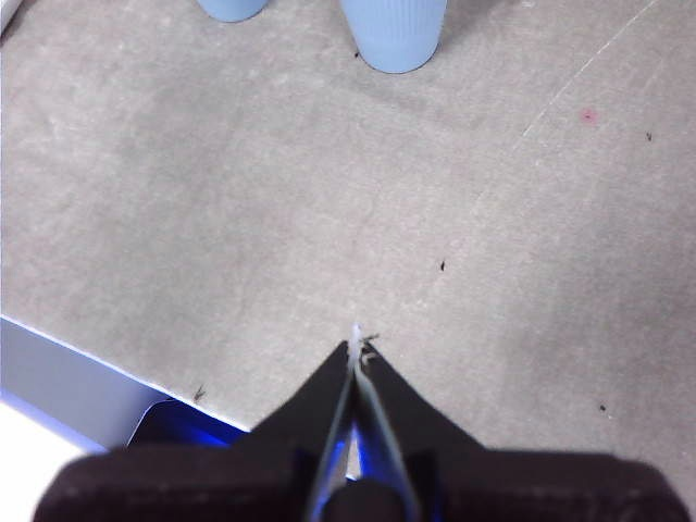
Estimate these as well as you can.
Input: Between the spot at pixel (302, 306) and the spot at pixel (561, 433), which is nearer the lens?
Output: The spot at pixel (561, 433) is nearer.
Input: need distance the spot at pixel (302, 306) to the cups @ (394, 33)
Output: My estimate is 17.0 cm.
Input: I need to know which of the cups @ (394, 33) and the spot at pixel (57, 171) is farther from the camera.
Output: That would be the spot at pixel (57, 171).
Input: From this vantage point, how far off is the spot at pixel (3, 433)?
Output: Roughly 30.7 cm.
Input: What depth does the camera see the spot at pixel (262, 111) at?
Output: Somewhere near 34.3 cm.
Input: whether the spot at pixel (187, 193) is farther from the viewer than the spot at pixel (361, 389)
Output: yes
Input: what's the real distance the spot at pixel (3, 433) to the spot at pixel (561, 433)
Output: That's roughly 33.3 cm.
